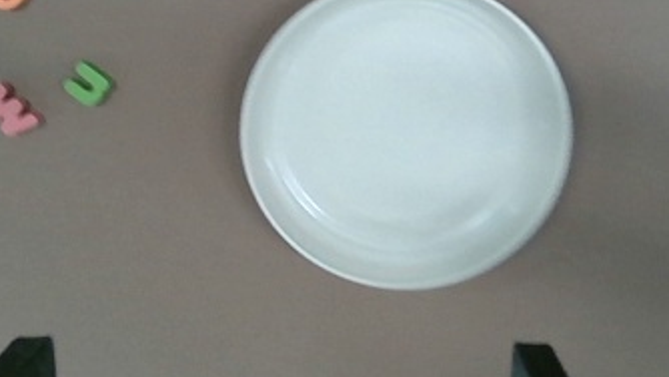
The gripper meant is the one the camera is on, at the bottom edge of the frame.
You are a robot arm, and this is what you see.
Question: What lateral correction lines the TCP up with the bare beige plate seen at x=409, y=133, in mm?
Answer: right: 57 millimetres

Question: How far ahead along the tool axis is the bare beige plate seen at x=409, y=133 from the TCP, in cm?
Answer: 32.5 centimetres

